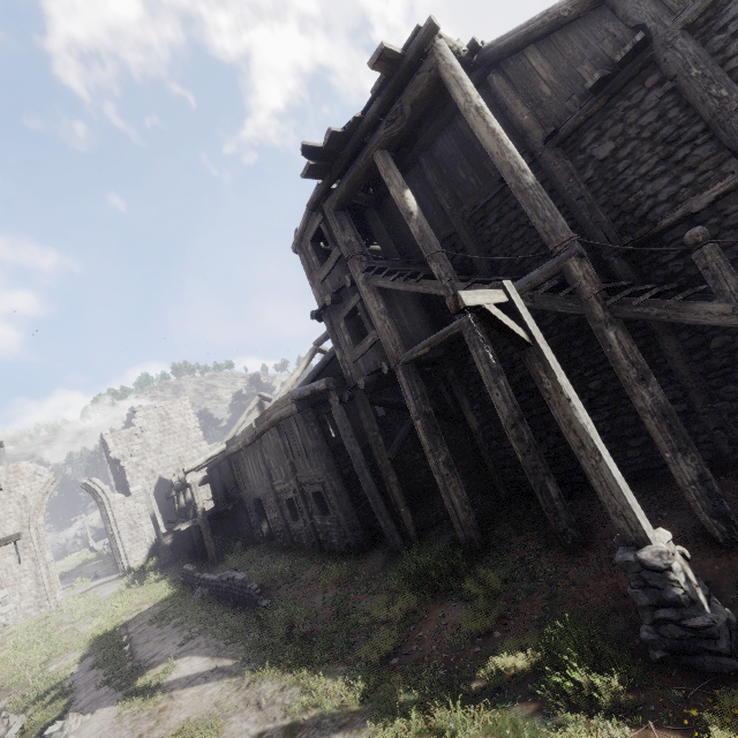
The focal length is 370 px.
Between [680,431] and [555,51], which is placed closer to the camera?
[680,431]

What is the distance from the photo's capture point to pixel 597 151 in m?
7.67

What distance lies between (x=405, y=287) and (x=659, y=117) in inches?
226

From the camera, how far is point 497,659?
16.6 feet

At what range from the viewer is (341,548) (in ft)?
42.0

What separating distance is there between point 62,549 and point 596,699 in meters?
76.4

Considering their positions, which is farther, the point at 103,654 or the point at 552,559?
the point at 103,654

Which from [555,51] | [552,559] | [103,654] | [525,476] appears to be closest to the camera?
[552,559]

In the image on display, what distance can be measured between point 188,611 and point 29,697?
14.6 ft

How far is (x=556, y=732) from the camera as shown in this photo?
3869mm

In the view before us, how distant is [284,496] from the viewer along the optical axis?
15.6 meters

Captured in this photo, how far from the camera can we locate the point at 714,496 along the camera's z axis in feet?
18.1

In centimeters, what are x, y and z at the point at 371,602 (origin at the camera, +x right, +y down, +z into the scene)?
(7, 541, 855)

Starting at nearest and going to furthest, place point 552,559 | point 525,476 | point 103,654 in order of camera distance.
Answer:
1. point 552,559
2. point 525,476
3. point 103,654

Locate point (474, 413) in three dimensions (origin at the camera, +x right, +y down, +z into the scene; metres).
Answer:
(3.10, 1.30, 10.84)

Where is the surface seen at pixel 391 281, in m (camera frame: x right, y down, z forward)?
(0.58, -2.25, 9.52)

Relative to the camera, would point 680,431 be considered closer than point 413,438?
Yes

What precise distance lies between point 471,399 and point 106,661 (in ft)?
44.1

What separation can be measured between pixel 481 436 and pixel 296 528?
29.0 ft

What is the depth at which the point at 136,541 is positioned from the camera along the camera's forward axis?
2583 cm

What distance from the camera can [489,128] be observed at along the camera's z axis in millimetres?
6996

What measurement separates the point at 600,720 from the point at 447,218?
10298 millimetres

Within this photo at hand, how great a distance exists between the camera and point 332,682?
20.4ft
